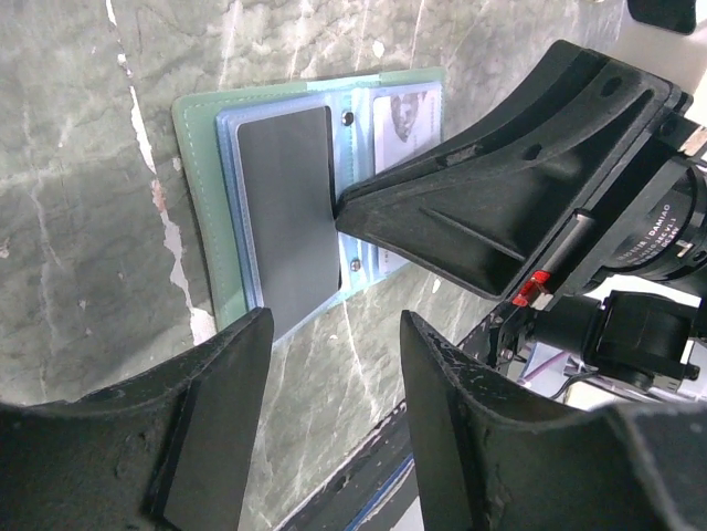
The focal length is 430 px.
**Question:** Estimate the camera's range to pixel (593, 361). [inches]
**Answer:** 16.0

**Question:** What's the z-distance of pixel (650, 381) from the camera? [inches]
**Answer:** 14.7

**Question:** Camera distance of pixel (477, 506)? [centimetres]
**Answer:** 6.4

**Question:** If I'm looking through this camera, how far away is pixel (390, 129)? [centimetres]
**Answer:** 21.1

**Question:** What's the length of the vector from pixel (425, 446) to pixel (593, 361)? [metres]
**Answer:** 0.381

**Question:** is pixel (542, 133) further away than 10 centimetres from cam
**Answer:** yes

